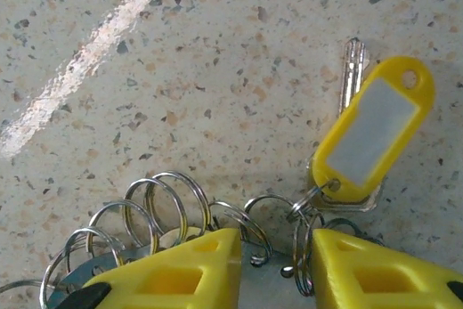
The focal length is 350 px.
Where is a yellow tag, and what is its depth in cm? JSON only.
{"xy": [373, 130], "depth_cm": 10.7}
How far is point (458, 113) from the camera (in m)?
0.11
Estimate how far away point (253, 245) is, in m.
0.11
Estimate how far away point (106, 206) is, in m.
0.10
